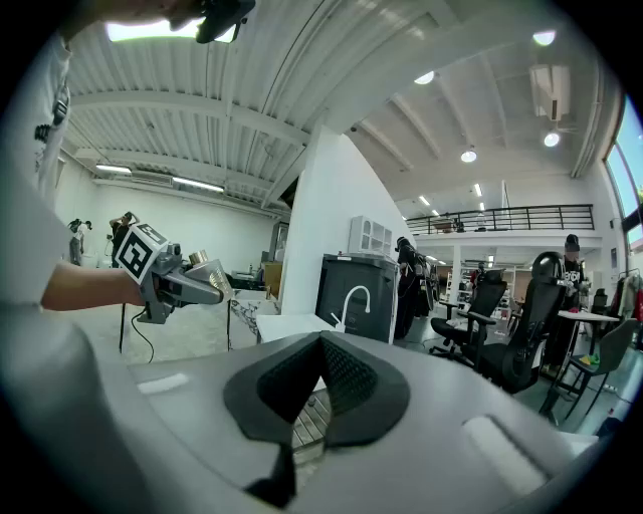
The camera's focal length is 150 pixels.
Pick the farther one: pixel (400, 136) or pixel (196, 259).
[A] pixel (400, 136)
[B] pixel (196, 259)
A
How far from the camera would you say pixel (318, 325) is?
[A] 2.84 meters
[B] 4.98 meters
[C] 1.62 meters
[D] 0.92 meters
D
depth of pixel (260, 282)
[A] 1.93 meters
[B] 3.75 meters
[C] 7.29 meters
A
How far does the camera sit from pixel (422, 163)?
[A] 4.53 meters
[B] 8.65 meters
A
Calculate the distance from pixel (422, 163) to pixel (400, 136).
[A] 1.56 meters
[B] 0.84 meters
A
